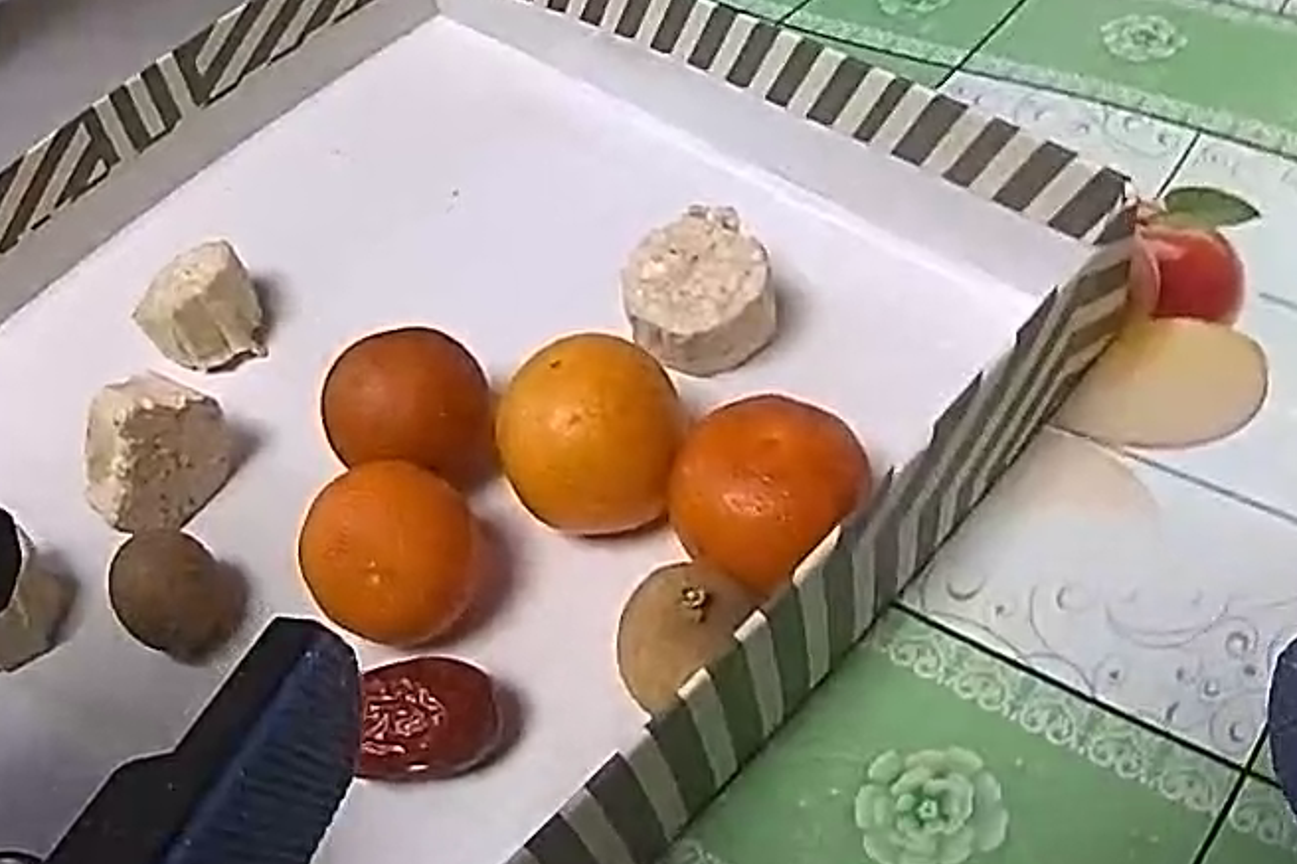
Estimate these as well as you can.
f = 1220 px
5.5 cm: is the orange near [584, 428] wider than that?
no
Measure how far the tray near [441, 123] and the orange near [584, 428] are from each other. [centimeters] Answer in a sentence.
Measured point to point, the tray near [441, 123] and the orange near [584, 428] are 14.0 cm apart.
